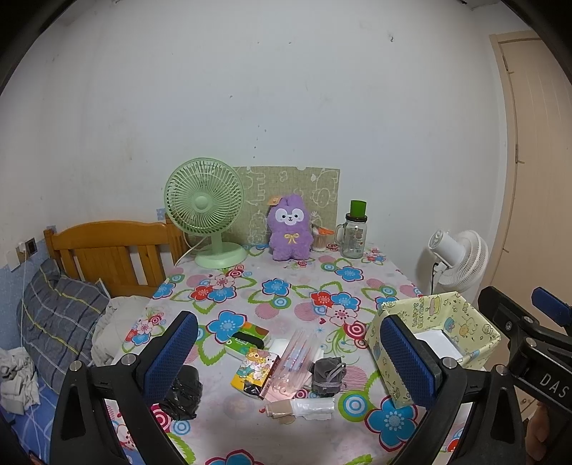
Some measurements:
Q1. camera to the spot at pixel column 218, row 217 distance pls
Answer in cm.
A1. roughly 55 centimeters

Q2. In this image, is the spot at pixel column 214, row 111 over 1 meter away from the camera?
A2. no

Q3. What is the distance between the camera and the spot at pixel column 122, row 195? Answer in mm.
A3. roughly 679 millimeters

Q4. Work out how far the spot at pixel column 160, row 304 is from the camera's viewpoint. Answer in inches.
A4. roughly 18 inches

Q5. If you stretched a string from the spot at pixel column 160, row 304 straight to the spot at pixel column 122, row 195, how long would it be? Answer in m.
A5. roughly 0.55 meters

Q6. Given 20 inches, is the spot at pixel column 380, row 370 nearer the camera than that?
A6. yes

